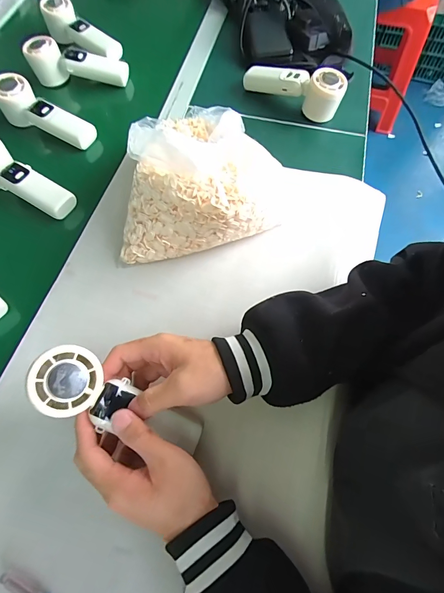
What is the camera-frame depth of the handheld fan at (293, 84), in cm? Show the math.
Opposite edges: (249, 67), (338, 108)
Actual size parallel to the image plane ~ 16.0 cm
Apparent size = sqrt((338 - 249)**2 + (108 - 67)**2) = 98 px
Focal length ~ 330 px
Depth = focal length * actual size / apparent size = 330 * 16.0 / 98 = 53.9 cm
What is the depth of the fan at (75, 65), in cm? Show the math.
Opposite edges: (21, 50), (126, 85)
Actual size parallel to the image plane ~ 19.3 cm
Apparent size = sqrt((126 - 21)**2 + (85 - 50)**2) = 111 px
Depth = focal length * actual size / apparent size = 330 * 19.3 / 111 = 57.4 cm
